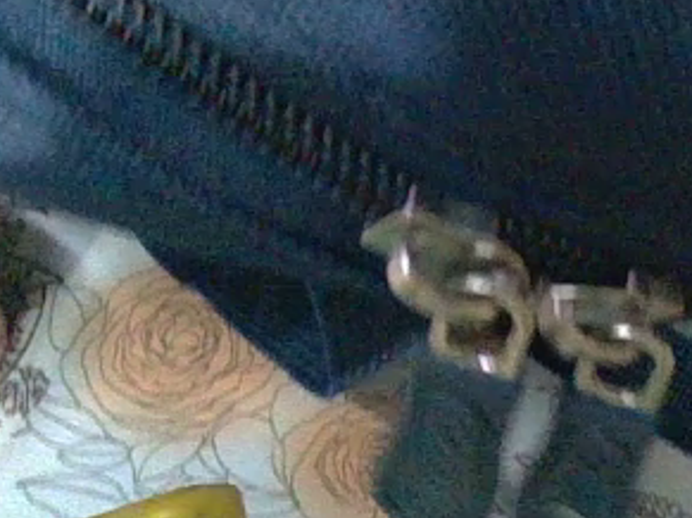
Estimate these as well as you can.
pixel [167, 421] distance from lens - 6.6 inches.
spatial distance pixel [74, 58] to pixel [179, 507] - 1.9 inches.
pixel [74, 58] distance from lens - 4.0 inches.
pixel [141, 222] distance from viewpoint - 4.6 inches.
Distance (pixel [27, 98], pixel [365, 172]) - 1.5 inches.
